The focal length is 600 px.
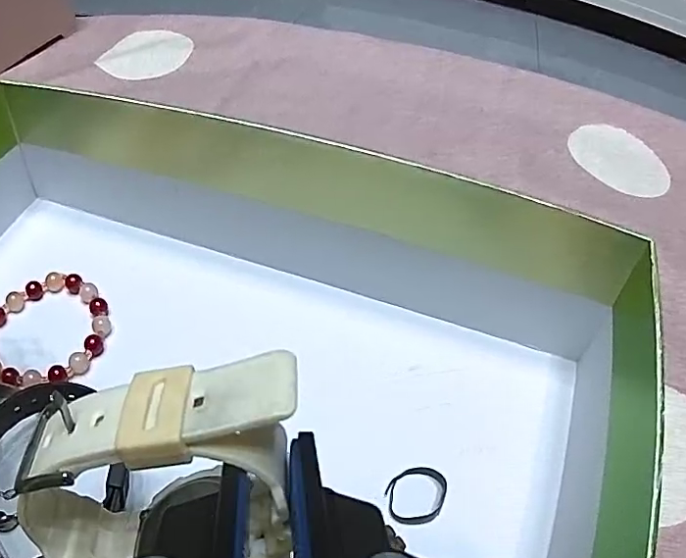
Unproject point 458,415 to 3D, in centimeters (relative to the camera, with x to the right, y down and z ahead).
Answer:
(4.4, 5.1, 22.1)

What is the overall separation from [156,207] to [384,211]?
10.4cm

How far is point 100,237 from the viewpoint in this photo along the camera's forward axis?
26.4 cm

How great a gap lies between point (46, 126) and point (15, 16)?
0.197 m

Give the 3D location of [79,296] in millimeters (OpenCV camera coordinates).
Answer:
(-111, 7, 239)

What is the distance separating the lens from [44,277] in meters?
0.246

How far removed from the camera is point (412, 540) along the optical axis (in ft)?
0.611

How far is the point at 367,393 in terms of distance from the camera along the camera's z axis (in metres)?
0.224

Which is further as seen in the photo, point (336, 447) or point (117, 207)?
point (117, 207)

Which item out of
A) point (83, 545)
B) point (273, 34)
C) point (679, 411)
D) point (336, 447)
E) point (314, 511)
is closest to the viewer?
point (314, 511)

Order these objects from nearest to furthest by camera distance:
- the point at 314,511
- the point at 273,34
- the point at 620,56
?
1. the point at 314,511
2. the point at 273,34
3. the point at 620,56

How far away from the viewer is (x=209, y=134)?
216 mm

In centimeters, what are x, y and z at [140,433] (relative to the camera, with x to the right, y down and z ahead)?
(-3.7, 2.9, 10.4)

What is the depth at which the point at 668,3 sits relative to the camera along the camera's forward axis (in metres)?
1.394

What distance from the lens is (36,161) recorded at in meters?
0.256

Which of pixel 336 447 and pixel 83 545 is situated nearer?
pixel 83 545

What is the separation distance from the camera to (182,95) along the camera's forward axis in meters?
0.355

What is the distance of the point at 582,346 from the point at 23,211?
10.49 inches

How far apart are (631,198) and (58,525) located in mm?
329

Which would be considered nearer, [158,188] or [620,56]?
[158,188]

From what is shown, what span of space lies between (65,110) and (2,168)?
0.161 ft

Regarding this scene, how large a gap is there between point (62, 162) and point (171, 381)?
0.185m

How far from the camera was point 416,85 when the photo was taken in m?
0.378
